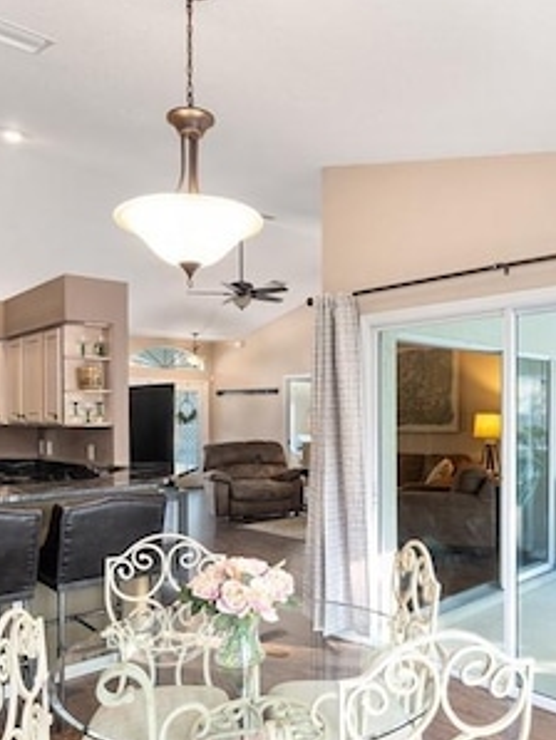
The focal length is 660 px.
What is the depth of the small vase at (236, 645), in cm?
183.2
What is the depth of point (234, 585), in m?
1.787
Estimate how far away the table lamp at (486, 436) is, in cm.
374.4
